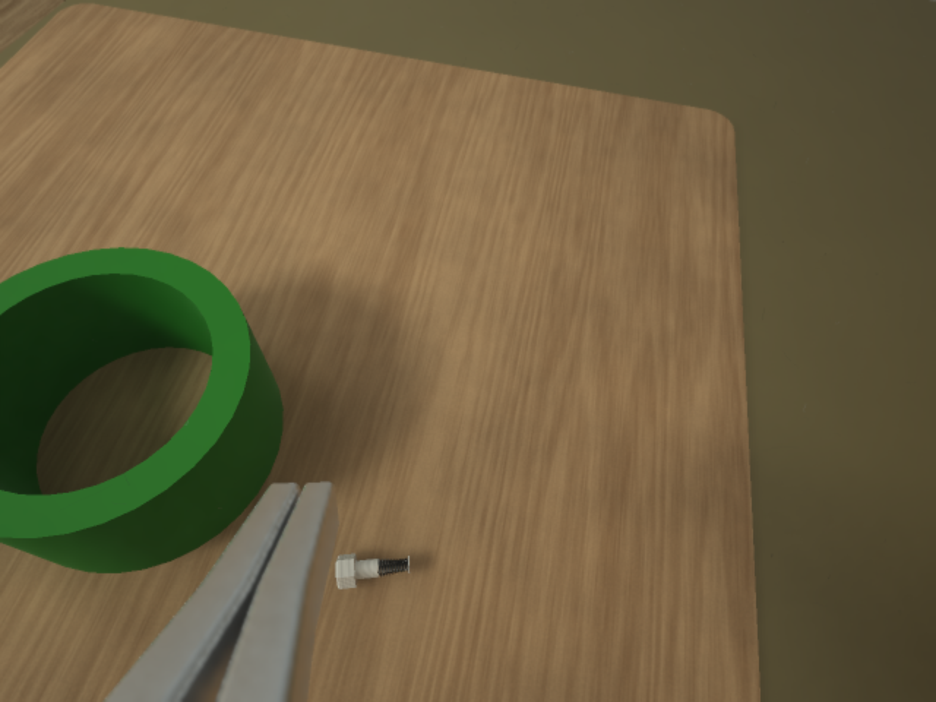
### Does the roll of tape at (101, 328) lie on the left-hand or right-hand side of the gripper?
left

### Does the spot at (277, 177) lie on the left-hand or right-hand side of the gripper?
left

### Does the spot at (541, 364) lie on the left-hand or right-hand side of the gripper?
right

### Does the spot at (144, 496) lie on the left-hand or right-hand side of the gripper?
left

